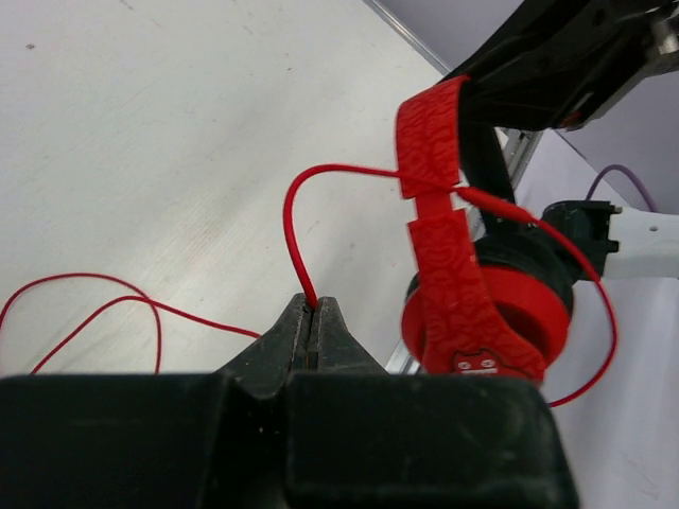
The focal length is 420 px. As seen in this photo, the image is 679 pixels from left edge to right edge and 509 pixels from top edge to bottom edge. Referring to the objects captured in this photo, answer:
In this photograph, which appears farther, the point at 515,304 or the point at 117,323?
the point at 117,323

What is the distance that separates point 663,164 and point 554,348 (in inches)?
24.50

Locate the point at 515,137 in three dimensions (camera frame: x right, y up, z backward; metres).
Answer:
(0.297, 0.196, -0.670)

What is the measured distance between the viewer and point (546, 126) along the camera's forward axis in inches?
10.66

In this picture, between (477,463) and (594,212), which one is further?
(594,212)

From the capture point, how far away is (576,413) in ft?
1.803

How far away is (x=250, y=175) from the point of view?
45.6 centimetres

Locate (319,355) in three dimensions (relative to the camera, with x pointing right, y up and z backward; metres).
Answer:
(-0.003, -0.021, -0.090)

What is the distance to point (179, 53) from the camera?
0.462 metres

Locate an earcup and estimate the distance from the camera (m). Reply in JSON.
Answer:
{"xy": [493, 319], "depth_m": 0.191}

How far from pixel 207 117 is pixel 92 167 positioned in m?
0.129

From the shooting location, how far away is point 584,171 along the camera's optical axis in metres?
0.692

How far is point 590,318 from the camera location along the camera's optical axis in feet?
2.002

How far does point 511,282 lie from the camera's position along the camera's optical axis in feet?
0.677

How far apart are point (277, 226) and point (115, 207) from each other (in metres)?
0.159

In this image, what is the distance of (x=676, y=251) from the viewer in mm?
395

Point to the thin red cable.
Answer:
(292,227)

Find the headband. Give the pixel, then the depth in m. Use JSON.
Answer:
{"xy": [430, 175], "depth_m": 0.200}

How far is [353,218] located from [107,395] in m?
0.464

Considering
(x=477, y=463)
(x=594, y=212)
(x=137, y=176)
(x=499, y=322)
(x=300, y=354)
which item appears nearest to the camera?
(x=477, y=463)
